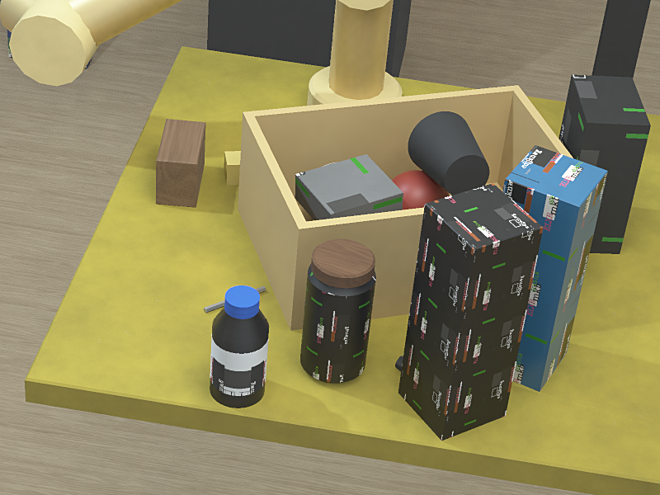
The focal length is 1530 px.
Measured from the camera, the point at <591, 233> is 1.36 m away.
The block @ <180, 162> sits 1.56 m from the camera.
In the real scene, the point at <90, 360> and the block @ <180, 162> are separated by 0.26 m, point to point.
Seen from the camera, the jar @ <337, 310> lies at a depth of 1.33 m.
